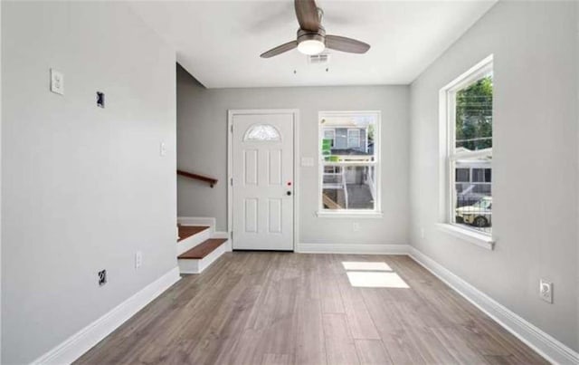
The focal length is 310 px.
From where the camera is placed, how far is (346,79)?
4137mm

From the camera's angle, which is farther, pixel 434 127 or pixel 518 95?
pixel 434 127

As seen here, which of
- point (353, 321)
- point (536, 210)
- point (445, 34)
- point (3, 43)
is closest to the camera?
point (3, 43)

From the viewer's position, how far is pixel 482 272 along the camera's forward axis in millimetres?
2549

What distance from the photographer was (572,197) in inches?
66.1

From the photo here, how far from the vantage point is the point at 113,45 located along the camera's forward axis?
87.5 inches

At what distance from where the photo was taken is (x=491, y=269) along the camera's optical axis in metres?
2.42

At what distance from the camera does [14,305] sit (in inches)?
57.1

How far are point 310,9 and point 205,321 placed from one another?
2.31 metres

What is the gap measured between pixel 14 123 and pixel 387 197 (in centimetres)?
404

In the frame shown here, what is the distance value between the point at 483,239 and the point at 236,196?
3124mm

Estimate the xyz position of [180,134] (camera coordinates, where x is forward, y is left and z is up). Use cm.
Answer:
(461, 161, 71)

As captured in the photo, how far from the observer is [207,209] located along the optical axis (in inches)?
181

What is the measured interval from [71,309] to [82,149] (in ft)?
3.07

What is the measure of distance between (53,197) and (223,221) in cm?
297

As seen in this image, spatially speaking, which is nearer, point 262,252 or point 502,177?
point 502,177

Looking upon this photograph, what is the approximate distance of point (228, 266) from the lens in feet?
12.3

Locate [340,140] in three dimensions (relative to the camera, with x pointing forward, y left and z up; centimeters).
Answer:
(454, -74, 60)

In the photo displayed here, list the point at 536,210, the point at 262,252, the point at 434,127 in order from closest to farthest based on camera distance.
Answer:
the point at 536,210
the point at 434,127
the point at 262,252

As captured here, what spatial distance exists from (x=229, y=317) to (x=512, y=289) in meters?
2.04

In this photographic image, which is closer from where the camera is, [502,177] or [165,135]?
[502,177]

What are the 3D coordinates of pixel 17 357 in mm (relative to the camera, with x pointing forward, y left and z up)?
(1465, 1275, -819)

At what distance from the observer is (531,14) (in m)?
1.98
